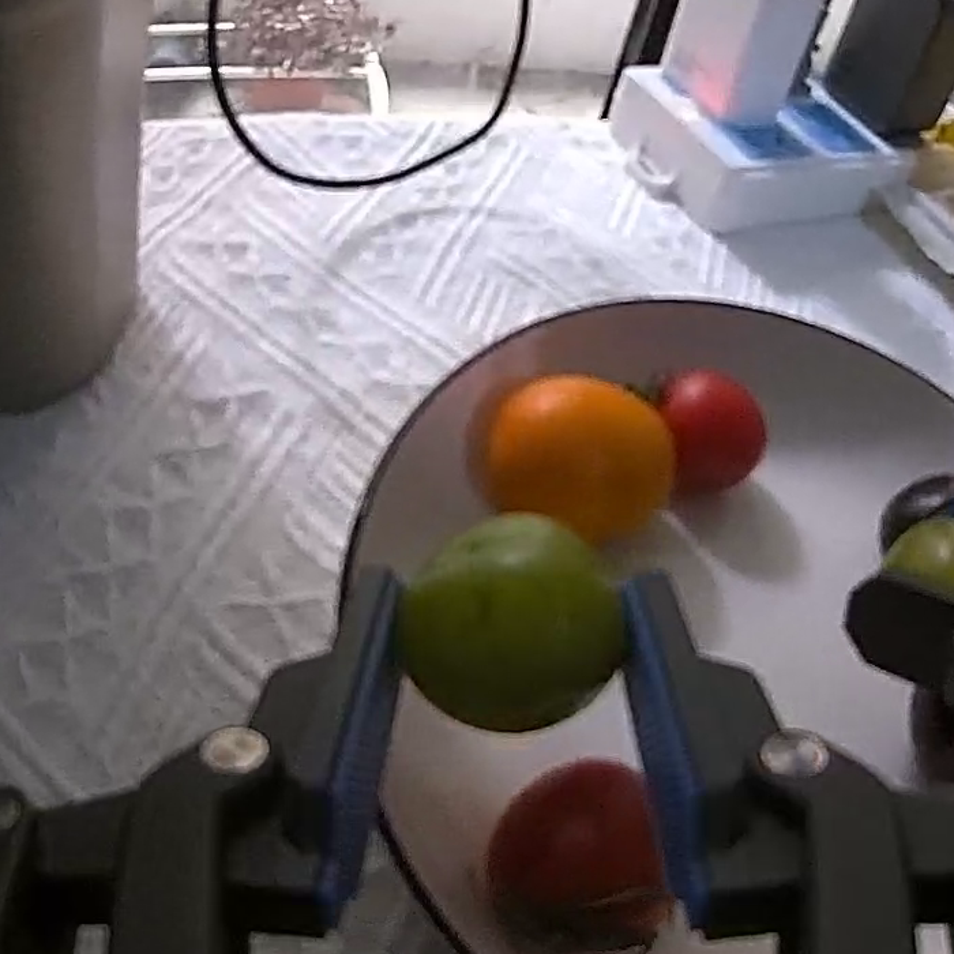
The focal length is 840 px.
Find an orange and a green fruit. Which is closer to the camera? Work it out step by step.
Orange: pixel (581, 453), depth ≈ 15.6 cm
Green fruit: pixel (513, 619), depth ≈ 10.6 cm
Compare the depths: 10.6 < 15.6
Answer: green fruit
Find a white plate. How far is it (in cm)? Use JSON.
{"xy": [763, 564], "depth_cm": 17.9}
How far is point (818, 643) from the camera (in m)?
0.167
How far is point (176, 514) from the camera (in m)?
0.163
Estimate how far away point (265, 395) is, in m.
0.190
